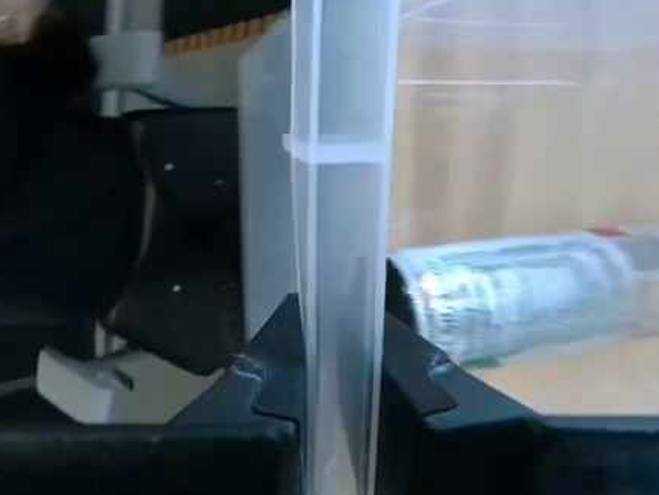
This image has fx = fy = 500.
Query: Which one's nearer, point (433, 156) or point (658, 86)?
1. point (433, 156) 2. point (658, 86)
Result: 2
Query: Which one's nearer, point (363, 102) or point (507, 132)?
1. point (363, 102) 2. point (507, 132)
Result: 1
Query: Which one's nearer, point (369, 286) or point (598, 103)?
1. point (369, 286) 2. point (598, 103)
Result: 1
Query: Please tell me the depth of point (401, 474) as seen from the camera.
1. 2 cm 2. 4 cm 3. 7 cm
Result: 3
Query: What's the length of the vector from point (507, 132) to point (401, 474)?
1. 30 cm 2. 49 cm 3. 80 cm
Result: 1
